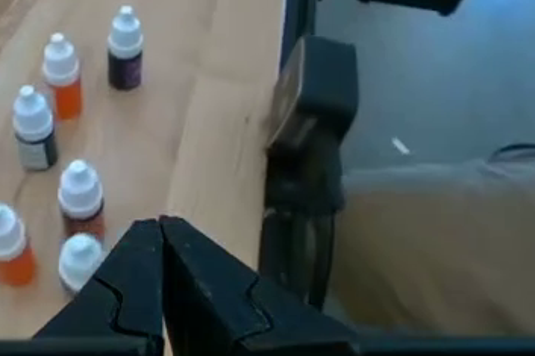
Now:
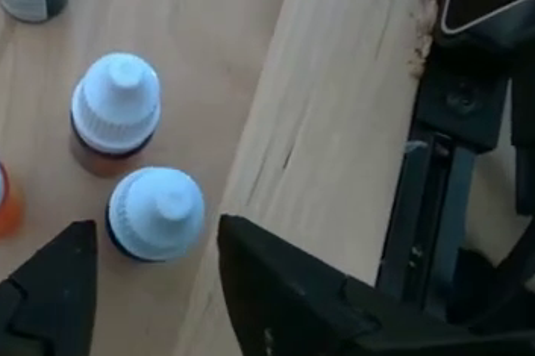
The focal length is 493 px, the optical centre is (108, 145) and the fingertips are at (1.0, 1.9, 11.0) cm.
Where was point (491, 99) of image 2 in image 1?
[307, 181]
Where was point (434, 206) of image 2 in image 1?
[287, 247]
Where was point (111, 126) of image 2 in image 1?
[76, 196]
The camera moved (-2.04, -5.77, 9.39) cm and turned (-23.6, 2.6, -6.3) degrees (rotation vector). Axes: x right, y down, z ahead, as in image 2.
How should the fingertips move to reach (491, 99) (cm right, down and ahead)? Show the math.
In image 1: (307, 181)
Lens distortion: small
Corrected for the turn = (307, 181) rotated by (23.6, -2.6, 6.3) degrees = (296, -5)
Parallax in x = 296 - 491 = -195 px
Pixels from centre = 296 - 108 = 188 px
Depth = (focal length · move right - pixels from centre · move ahead) / parallax = (493 · (-2.04) - 188 · 9.39) / (-195) = (-1005.72 - 1765.32) / (-195) = -2771.04 / (-195) = 14.2 cm
Right of the camera ≈ 11.2 cm
Down from the camera ≈ -1.4 cm
From the fingertips = (right, down, depth) - fingertips = (11.2, -1.4, 14.2) - (1.0, 1.9, 11.0) = (10.2, -3.3, 3.2) cm
Would the fingertips close on that exact spot? no
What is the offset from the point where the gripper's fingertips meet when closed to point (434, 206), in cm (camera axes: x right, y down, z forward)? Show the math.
In image 1: (287, 247)
Lens distortion: small
Corrected for the turn = (287, 247) rotated by (23.6, -2.6, 6.3) degrees = (260, 59)
Parallax in x = 260 - 434 = -174 px
Pixels from centre = 260 - 108 = 152 px
Depth = (focal length · move right - pixels from centre · move ahead) / parallax = (493 · (-2.04) - 152 · 9.39) / (-174) = (-1005.72 - 1427.28) / (-174) = -2433 / (-174) = 14.0 cm
Right of the camera ≈ 9.4 cm
Down from the camera ≈ 1.8 cm
From the fingertips = (right, down, depth) - fingertips = (9.4, 1.8, 14.0) - (1.0, 1.9, 11.0) = (8.4, -0.1, 3.0) cm
Would the fingertips close on that exact spot? no
